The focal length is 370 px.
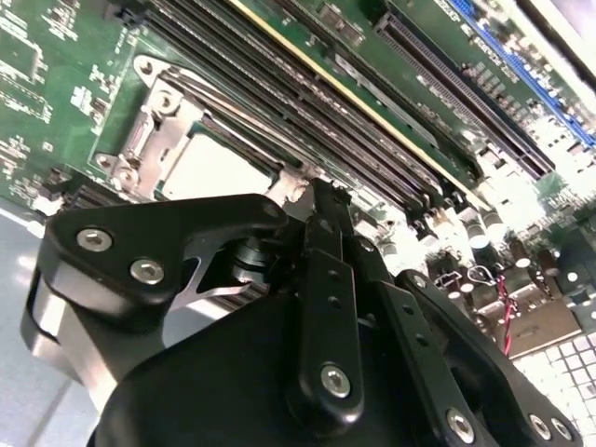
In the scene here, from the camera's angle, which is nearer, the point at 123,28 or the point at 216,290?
the point at 216,290

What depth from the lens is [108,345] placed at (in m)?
0.066

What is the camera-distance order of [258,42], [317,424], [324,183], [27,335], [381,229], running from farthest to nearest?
[381,229] > [324,183] > [258,42] > [27,335] > [317,424]

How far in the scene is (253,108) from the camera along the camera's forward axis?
0.148 metres

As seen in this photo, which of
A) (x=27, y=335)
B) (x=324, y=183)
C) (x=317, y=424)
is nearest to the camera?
(x=317, y=424)

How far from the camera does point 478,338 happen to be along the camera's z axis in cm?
10.0

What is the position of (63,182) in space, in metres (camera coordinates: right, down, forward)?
(-0.112, -0.018, 0.175)

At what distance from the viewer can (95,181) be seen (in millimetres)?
183

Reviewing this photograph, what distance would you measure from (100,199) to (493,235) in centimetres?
19.2

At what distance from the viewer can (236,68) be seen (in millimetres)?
136

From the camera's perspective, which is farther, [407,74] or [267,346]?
[407,74]

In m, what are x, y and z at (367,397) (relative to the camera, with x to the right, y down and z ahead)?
(0.014, 0.034, 0.071)

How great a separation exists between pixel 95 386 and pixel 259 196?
66mm

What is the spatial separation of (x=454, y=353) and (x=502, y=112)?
90mm

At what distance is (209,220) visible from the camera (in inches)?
3.75

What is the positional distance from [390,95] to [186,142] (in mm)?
84

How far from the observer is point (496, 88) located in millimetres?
133

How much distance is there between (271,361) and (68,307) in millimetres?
40

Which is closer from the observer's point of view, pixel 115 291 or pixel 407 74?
pixel 115 291

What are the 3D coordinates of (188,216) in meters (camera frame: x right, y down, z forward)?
(-0.027, -0.001, 0.092)

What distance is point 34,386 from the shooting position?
0.162 metres

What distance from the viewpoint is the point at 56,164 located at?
0.179 meters

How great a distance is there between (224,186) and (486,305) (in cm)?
14.5
